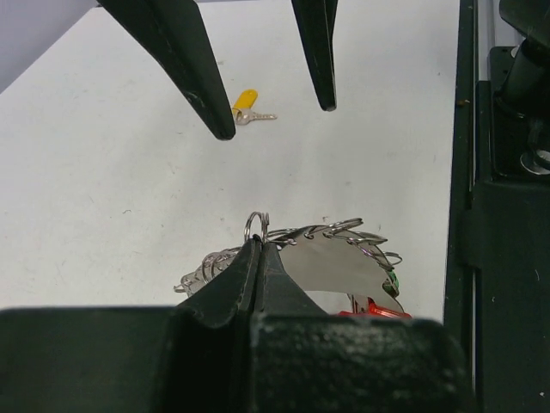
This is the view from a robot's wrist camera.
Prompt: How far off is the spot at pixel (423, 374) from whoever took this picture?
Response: 3.0 cm

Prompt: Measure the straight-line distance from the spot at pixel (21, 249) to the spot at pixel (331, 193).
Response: 34.1 cm

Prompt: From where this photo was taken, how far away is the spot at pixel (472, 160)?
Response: 33.1 cm

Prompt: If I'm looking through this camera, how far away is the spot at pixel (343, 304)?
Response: 27.2 cm

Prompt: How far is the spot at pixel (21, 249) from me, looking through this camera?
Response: 36.8 cm

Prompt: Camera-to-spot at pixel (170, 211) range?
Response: 35.9 cm

